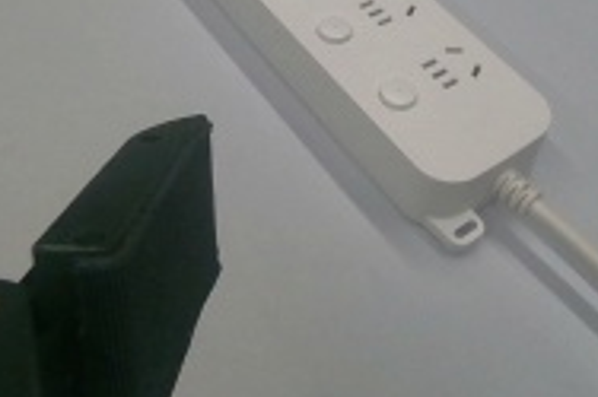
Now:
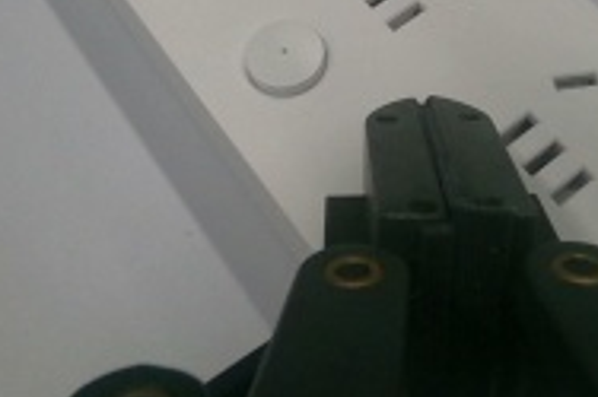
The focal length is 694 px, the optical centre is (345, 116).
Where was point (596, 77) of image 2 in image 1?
[461, 49]
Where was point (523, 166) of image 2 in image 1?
[431, 75]
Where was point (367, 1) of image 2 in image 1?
[368, 14]
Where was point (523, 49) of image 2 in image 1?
[433, 37]
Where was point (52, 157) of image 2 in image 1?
[201, 79]
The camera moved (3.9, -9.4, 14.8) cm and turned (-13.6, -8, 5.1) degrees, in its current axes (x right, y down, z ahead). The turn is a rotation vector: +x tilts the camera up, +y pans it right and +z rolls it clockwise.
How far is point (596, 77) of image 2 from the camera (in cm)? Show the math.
Same point in image 1: (461, 49)
Lens distortion: small
With the camera's turn undone = (461, 49) rotated by (13.6, 8, -5.1) degrees = (559, -146)
Disparity in y = -146 - 77 = -223 px
Pixels from centre = -146 - 116 = -262 px
Depth = (focal length * move down - pixels from centre * move ahead) / disparity = (694 * (-9.4) - (-262) * 14.8) / (-223) = (-6523.6 - (-3877.6)) / (-223) = -2646 / (-223) = 11.9 cm
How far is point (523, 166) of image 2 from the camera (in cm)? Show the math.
Same point in image 1: (431, 75)
Lens distortion: small
With the camera's turn undone = (431, 75) rotated by (13.6, 8, -5.1) degrees = (526, -112)
Disparity in y = -112 - 166 = -278 px
Pixels from centre = -112 - 116 = -228 px
Depth = (focal length * move down - pixels from centre * move ahead) / disparity = (694 * (-9.4) - (-228) * 14.8) / (-278) = (-6523.6 - (-3374.4)) / (-278) = -3149.2 / (-278) = 11.3 cm
